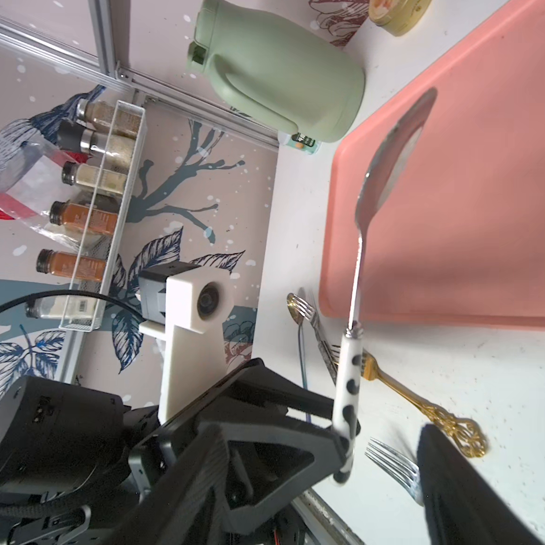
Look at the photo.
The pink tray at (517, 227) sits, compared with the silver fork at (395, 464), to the right in the photo.
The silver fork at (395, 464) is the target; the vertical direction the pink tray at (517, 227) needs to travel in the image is down.
